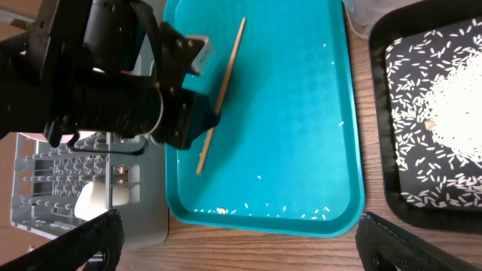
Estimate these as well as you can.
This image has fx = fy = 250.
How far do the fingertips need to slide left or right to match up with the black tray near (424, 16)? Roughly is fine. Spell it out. Right by six inches
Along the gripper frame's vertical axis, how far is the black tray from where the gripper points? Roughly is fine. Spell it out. Up by three inches
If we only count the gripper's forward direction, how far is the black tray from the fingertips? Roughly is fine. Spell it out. Seven inches
